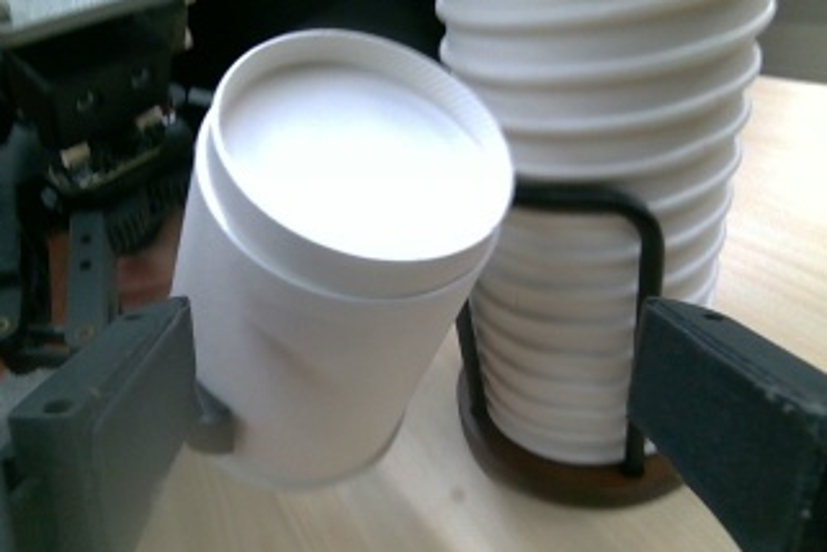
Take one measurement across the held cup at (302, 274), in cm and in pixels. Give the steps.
Actual size ≈ 10.8 cm
Endpoints: (212, 454), (413, 53)
Size in pixels = √((413 - 212)² + (454 - 53)²) = 449 px
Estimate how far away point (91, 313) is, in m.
0.150
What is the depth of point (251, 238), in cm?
9.6
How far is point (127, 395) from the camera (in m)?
0.070
